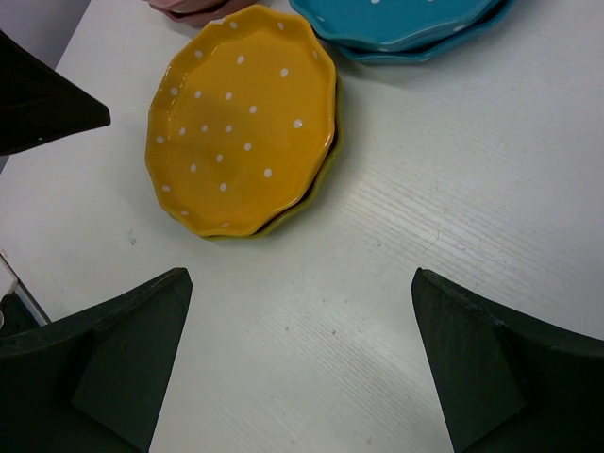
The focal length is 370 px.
Question: Of the two, the point at (176, 362) and the point at (437, 117), which one is farther back?
Answer: the point at (176, 362)

Question: How far into the scene is the point at (284, 328), counting from the camera?
Answer: 0.296 m

Question: What distance is there between the point at (284, 328) and the point at (176, 362)?
Answer: 0.114 m

Question: Give me the depth of the point at (335, 430).
Answer: 0.267 m

Question: In terms of distance from the camera, by what margin does the point at (403, 285) exceed the point at (80, 386)?
Answer: 0.186 m

Question: Distance of the point at (262, 224) from the lens?
Answer: 0.285 m

